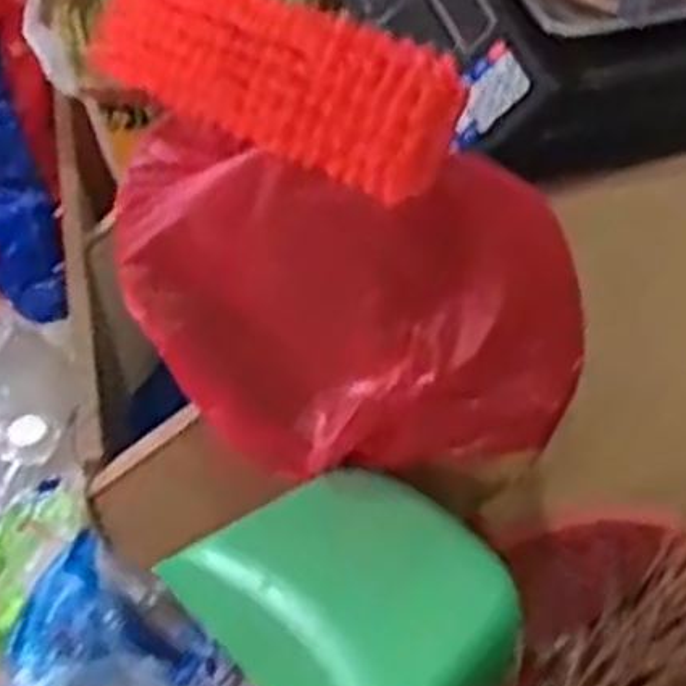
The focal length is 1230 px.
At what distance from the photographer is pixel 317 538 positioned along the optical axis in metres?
0.846

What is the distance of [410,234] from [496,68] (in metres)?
0.177

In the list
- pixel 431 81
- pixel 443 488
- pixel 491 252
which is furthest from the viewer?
pixel 443 488

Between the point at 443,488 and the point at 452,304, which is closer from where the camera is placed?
the point at 452,304

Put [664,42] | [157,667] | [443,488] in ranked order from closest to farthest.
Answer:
[664,42], [443,488], [157,667]

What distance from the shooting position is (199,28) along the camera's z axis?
68.0 cm

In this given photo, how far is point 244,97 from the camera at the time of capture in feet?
2.110

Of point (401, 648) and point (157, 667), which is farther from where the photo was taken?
point (157, 667)

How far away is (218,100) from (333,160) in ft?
0.278

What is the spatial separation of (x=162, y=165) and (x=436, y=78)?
0.278 meters

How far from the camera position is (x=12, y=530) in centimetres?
113.5

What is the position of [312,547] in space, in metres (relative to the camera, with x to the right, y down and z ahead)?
(-0.021, 0.139, 0.842)

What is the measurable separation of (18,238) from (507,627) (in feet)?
4.234

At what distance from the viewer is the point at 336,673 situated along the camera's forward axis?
78.1cm

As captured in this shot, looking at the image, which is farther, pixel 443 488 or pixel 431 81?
pixel 443 488

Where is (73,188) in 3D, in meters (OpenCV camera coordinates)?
(-0.267, -0.154, 1.212)

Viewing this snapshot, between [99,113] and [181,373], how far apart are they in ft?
1.217

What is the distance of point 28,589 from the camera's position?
1027mm

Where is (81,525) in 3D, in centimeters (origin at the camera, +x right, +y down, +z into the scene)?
(-21.4, 14.9, 101.2)

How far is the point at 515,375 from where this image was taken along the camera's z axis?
2.641ft

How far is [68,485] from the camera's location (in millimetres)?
1079

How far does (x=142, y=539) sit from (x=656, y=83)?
21.29 inches

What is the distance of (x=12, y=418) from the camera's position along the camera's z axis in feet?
4.322
